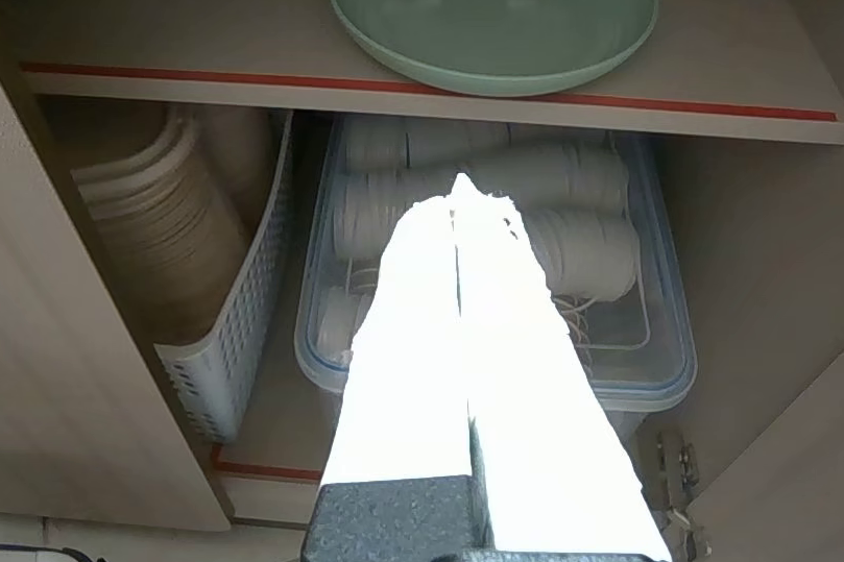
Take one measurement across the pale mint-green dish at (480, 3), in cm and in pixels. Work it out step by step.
Actual size ≈ 20.3 cm
Endpoints: (332, 3), (656, 3)
Size in the image = 656 - 332 = 324 px
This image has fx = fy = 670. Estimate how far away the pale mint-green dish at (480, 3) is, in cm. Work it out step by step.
Distance from the camera = focal length · actual size / size in the image = 670 · 20.3 / 324 = 42.0 cm
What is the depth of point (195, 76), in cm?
38.7
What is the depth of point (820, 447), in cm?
39.6
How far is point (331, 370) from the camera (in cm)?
50.1
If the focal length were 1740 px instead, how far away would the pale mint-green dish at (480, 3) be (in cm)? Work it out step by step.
Distance from the camera = focal length · actual size / size in the image = 1740 · 20.3 / 324 = 109.0 cm
